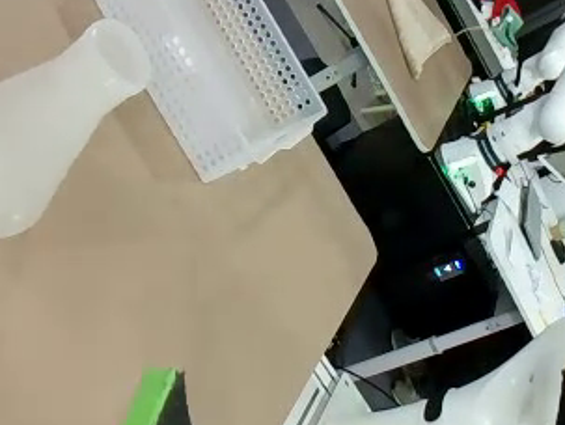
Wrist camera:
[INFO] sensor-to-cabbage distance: not visible
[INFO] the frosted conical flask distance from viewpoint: 15.3 inches
